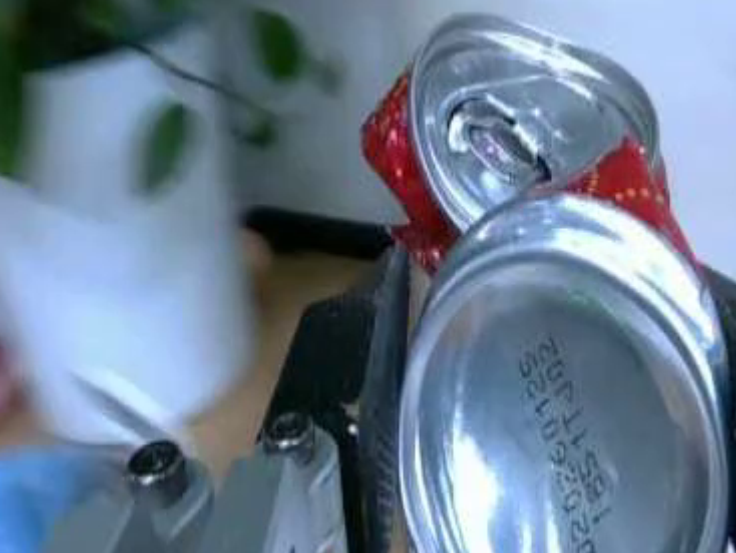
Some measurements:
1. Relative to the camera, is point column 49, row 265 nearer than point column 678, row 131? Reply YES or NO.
NO
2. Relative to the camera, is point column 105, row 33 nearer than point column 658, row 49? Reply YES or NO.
NO
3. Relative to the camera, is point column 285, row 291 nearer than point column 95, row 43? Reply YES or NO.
NO
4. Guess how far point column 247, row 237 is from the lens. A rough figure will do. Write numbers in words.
one hundred thirty-three centimetres
